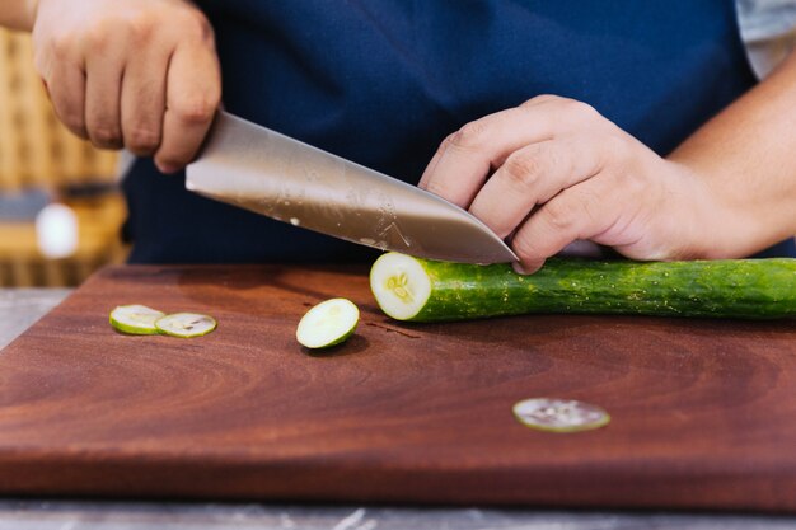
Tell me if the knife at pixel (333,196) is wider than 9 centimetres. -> no
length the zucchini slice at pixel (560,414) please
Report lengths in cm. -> approx. 4.3 centimetres
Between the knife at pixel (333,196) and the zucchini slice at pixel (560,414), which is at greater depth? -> the knife
